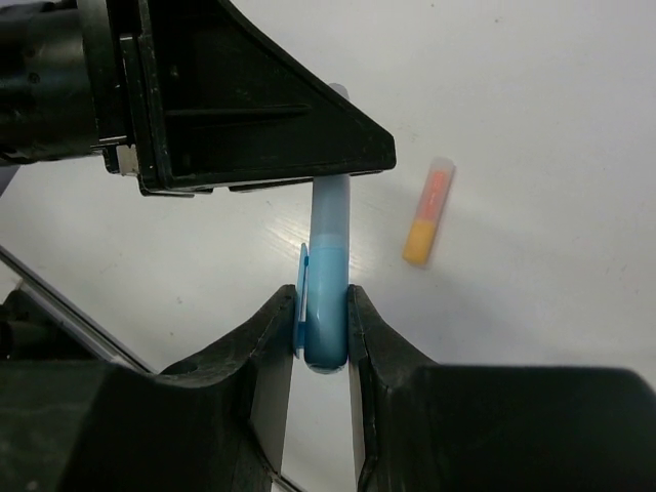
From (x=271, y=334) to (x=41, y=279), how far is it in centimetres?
60.8

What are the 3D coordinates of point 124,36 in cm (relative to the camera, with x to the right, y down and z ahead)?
(-6.9, -6.8, 13.0)

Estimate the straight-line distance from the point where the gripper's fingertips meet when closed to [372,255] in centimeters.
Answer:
28.7

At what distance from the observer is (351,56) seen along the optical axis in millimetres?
505

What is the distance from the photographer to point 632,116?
394mm

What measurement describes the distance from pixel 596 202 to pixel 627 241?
0.045 m

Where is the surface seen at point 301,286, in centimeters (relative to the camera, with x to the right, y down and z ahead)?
(-1.2, 1.5, 13.9)

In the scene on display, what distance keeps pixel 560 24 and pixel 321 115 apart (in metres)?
0.434

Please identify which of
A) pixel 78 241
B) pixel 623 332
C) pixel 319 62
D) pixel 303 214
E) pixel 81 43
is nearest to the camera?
pixel 81 43

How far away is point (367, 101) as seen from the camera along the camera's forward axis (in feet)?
1.580

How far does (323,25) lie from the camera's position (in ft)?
1.738

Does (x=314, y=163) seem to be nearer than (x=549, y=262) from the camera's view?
Yes

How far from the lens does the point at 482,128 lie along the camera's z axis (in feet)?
1.425

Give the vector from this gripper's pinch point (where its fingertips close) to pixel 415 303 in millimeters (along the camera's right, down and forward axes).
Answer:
(85, 42, 259)

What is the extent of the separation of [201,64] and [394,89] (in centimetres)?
37.5

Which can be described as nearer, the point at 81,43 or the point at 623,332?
the point at 81,43

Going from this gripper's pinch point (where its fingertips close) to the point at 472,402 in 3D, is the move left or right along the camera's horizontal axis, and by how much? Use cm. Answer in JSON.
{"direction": "right", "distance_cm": 1.7}

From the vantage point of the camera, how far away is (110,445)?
3.1 cm

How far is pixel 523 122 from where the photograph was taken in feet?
1.388

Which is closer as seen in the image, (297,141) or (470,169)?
(297,141)

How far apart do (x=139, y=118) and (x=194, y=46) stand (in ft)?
0.107

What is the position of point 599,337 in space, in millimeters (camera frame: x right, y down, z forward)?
(235, 85, 356)

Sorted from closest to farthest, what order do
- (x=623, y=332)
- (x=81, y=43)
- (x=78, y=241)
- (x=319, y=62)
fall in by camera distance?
(x=81, y=43) < (x=623, y=332) < (x=319, y=62) < (x=78, y=241)

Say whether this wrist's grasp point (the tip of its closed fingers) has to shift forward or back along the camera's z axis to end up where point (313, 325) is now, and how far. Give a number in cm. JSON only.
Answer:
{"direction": "back", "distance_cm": 3.7}

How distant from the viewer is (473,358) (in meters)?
0.380

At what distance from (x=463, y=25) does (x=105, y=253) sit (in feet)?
1.770

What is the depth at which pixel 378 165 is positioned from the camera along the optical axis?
0.149 meters
